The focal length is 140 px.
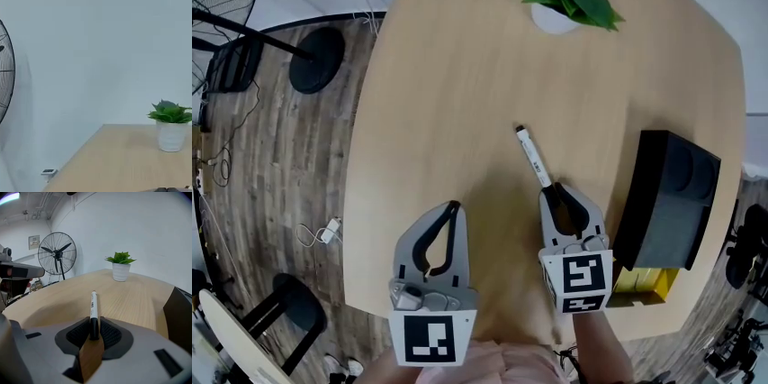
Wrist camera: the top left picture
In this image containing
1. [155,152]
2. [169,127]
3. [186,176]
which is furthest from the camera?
[155,152]

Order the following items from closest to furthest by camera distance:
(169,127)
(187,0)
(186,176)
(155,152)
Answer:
(186,176) < (169,127) < (155,152) < (187,0)

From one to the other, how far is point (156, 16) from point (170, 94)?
1.438ft

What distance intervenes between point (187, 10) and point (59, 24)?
711 mm

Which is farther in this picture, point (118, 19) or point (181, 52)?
point (118, 19)

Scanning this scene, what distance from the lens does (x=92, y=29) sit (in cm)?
75.7

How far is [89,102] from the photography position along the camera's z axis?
0.774 meters

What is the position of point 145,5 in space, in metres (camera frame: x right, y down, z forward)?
(0.219, -0.505, 0.680)

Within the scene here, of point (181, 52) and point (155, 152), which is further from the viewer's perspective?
point (181, 52)

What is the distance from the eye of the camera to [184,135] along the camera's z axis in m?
0.322

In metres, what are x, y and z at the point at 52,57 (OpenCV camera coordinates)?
(-0.248, -0.211, 0.823)

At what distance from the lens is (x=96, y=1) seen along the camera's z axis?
75.1cm

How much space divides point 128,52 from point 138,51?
5.2cm

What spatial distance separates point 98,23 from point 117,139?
1.989 feet

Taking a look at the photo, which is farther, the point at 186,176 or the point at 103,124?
the point at 103,124

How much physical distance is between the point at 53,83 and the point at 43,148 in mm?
387

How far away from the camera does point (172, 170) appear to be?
246 mm

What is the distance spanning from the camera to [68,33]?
79.5 cm

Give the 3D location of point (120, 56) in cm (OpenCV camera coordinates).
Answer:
(11.8, -20.6, 72.0)

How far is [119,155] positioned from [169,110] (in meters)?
0.195

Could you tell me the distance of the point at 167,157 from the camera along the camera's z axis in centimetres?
31.3

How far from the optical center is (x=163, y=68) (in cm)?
66.1

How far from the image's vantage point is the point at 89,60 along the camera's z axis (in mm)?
766
